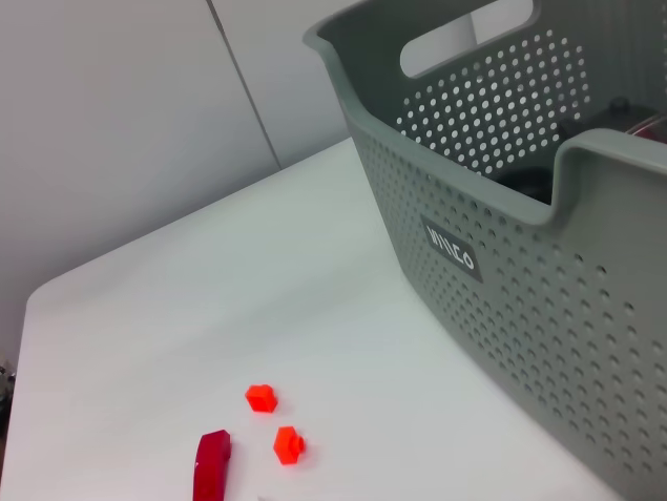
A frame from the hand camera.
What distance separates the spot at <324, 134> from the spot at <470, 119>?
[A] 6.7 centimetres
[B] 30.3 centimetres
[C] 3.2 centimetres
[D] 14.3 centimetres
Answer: B
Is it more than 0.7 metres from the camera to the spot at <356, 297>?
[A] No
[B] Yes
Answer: A
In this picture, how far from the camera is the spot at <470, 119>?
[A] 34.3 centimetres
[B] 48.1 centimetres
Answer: B
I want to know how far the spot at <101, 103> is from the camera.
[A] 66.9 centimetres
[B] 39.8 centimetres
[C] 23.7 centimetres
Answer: A
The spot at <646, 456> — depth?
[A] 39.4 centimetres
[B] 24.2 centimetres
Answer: B
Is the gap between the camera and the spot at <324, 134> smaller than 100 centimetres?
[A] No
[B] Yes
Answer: B
